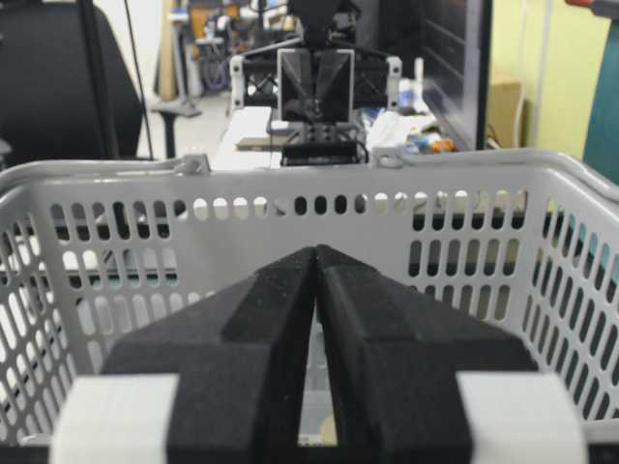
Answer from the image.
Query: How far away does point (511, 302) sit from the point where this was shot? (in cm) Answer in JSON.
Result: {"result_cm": 45.0}
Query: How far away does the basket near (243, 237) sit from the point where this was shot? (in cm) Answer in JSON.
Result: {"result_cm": 42.2}
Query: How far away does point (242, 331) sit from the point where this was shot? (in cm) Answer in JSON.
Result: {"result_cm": 9.3}
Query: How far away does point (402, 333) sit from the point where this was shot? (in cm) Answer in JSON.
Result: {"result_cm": 9.1}
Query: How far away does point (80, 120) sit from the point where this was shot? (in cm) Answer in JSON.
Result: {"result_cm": 141.7}
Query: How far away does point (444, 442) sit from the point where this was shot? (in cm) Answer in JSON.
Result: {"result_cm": 7.4}
